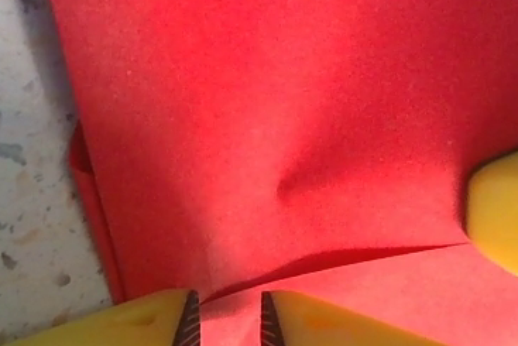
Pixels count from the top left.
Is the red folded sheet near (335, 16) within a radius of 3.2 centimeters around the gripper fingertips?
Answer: nope
